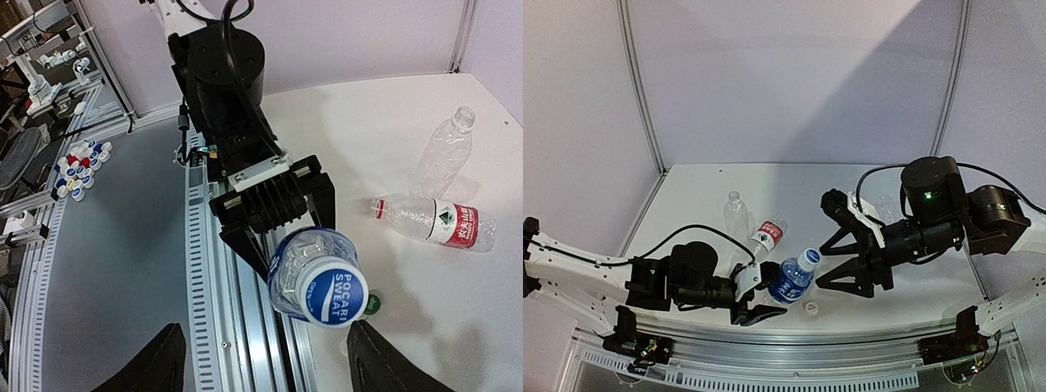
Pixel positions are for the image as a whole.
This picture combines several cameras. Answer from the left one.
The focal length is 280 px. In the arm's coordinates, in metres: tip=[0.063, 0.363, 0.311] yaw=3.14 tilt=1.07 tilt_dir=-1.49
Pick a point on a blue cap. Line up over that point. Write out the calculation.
Blue cap: pixel (331, 292)
Where the gripper would land: (299, 361)
Gap right in the picture ≈ 0.026 m
Gap up in the picture ≈ 0.017 m
Picture right, in the arm's axes = (cos(yaw), sin(yaw)) = (cos(3.14), sin(3.14)) = (-1.000, 0.002)
Picture up, in the arm's axes = (-sin(yaw), cos(yaw)) = (-0.002, -1.000)
Move = gap right · picture right + gap up · picture up = 0.026 · (-1.000, 0.002) + 0.017 · (-0.002, -1.000) = (-0.026, -0.017) m
Target = tip + move = (0.063, 0.363) + (-0.026, -0.017) = (0.037, 0.346) m
Length of the move = √((-0.026)² + (-0.017)²) = 0.031 m
Lined up already (within 0.02 m)? 0.031 ≥ 0.02, so no
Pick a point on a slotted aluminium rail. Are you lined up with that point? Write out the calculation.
Slotted aluminium rail: pixel (245, 325)
Where the gripper would land: (299, 361)
Gap right in the picture ≈ -0.076 m
Gap up in the picture ≈ 0.057 m
Picture right, in the arm's axes = (cos(yaw), sin(yaw)) = (cos(3.14), sin(3.14)) = (-1.000, 0.002)
Picture up, in the arm's axes = (-sin(yaw), cos(yaw)) = (-0.002, -1.000)
Move = gap right · picture right + gap up · picture up = -0.076 · (-1.000, 0.002) + 0.057 · (-0.002, -1.000) = (0.076, -0.057) m
Target = tip + move = (0.063, 0.363) + (0.076, -0.057) = (0.139, 0.306) m
Length of the move = √(0.076² + (-0.057)²) = 0.095 m
Lined up (within 0.02 m)? 0.095 ≥ 0.02, so no
